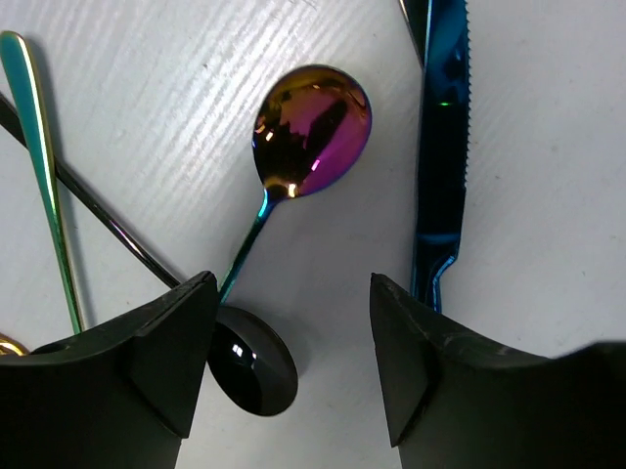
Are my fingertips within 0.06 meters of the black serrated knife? no
